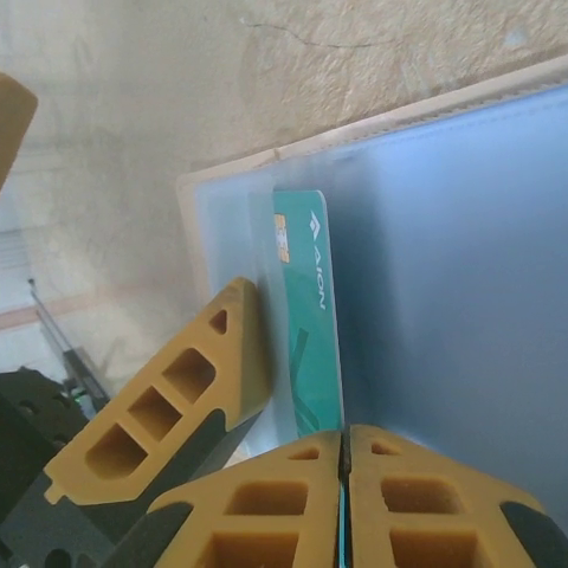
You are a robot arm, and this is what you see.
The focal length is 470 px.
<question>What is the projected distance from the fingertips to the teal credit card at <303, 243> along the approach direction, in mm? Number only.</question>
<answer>25</answer>
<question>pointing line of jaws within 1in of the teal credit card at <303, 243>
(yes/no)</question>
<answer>No.</answer>
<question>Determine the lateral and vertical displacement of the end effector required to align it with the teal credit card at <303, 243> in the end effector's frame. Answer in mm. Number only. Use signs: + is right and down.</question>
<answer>(-10, -35)</answer>
